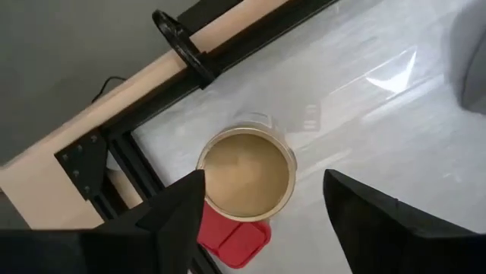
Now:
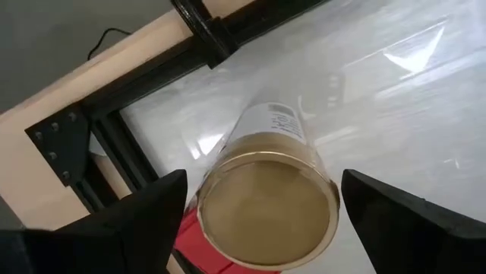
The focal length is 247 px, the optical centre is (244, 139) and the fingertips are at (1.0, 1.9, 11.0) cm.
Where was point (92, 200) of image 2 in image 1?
[108, 211]
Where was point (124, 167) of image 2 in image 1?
[136, 179]
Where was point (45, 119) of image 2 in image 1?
[71, 144]
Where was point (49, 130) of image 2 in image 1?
[74, 152]
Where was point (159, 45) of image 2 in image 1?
[161, 76]
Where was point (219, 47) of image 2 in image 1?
[207, 73]
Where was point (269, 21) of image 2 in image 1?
[245, 50]
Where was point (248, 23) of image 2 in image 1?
[227, 54]
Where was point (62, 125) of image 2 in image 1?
[85, 147]
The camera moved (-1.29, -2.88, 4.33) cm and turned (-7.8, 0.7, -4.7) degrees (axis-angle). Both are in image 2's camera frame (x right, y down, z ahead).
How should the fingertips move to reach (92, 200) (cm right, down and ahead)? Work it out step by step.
Same point in image 1: (108, 211)
Lens distortion: small
With the camera's turn undone = (108, 211) rotated by (7.8, -0.7, 4.7) degrees = (104, 165)
Parallax in y = 165 − 200 = -35 px
Pixels from centre = 165 − 139 = 26 px
Depth = (focal length × move down − pixels from centre × move ahead) / parallax = (247 × (-2.88) − 26 × 4.33) / (-35) = (-711.36 − 112.58) / (-35) = -823.94 / (-35) = 23.5 cm
Right of the camera ≈ -14.7 cm
Down from the camera ≈ 5.9 cm
Offset = (right, down, depth) − fingertips = (-14.7, 5.9, 23.5) − (1.0, 1.9, 11.0) = (-15.7, 4.0, 12.5) cm
Would closing now pinch that exact spot? no
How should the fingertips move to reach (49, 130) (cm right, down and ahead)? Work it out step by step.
Same point in image 1: (74, 152)
Lens distortion: small
With the camera's turn undone = (74, 152) rotated by (7.8, -0.7, 4.7) degrees = (69, 104)
Parallax in y = 104 − 130 = -26 px
Pixels from centre = 104 − 139 = -35 px
Depth = (focal length × move down − pixels from centre × move ahead) / parallax = (247 × (-2.88) − (-35) × 4.33) / (-26) = (-711.36 − (-151.55)) / (-26) = -559.81 / (-26) = 21.5 cm
Right of the camera ≈ -17.2 cm
Down from the camera ≈ -0.8 cm
Offset = (right, down, depth) − fingertips = (-17.2, -0.8, 21.5) − (1.0, 1.9, 11.0) = (-18.2, -2.7, 10.5) cm
Would closing now pinch that exact spot? no
